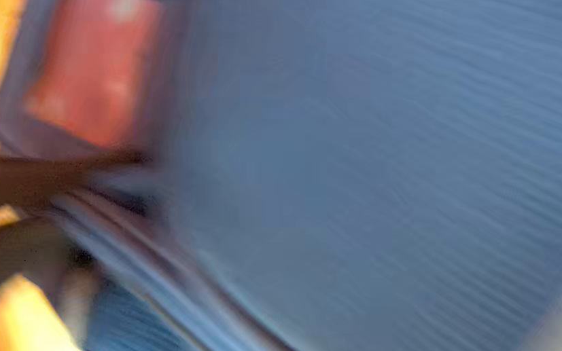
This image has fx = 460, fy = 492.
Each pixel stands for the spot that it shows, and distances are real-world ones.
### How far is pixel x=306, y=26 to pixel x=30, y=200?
About 9.8 cm.

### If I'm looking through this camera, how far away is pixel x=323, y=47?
About 9.1 cm.

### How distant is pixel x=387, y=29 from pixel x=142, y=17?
About 12.9 cm.

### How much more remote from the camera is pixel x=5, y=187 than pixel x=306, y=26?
About 4.5 cm.

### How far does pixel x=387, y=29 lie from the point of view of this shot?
About 8.0 cm.

